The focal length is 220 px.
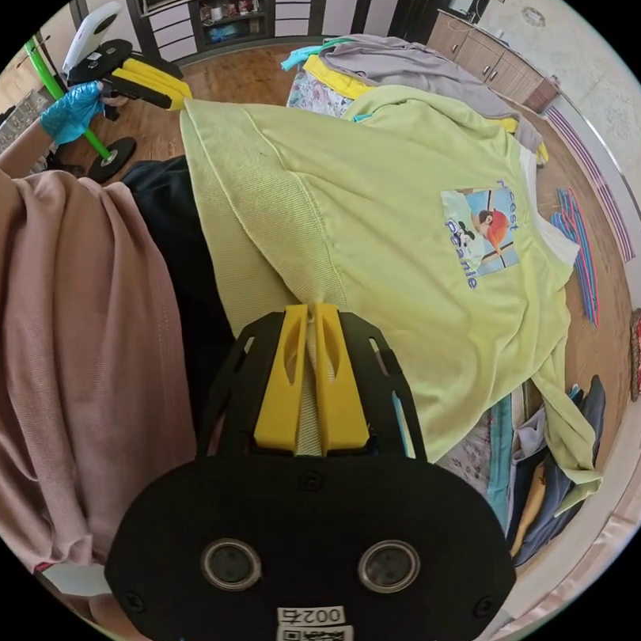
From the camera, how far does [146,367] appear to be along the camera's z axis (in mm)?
117

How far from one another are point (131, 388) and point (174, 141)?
163.2cm

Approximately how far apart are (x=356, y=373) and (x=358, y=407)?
0.01 m

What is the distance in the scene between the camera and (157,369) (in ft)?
0.41

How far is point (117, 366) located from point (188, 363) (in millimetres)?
58

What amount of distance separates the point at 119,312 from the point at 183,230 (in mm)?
93

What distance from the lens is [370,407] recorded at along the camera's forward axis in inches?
2.74

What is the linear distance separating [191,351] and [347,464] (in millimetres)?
151

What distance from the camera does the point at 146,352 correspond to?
0.12 metres

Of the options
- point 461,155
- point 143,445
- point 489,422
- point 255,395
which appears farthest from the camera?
point 489,422

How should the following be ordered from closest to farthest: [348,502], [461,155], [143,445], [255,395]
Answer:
1. [348,502]
2. [255,395]
3. [143,445]
4. [461,155]

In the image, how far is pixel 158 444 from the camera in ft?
0.36

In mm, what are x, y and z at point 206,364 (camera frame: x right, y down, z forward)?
(-89, 35, 158)

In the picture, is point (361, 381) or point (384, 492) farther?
point (361, 381)

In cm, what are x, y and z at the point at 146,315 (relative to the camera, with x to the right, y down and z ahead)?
(-12.2, -0.2, 12.6)

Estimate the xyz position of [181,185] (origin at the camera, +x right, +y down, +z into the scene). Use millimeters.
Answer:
(-134, -129, 163)

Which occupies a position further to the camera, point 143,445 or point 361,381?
point 143,445

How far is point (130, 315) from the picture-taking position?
11.3 centimetres

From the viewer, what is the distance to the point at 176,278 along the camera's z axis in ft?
0.52

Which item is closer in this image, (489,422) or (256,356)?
(256,356)

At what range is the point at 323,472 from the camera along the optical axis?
0.157ft

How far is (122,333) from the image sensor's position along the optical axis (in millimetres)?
104

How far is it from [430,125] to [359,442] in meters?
0.49
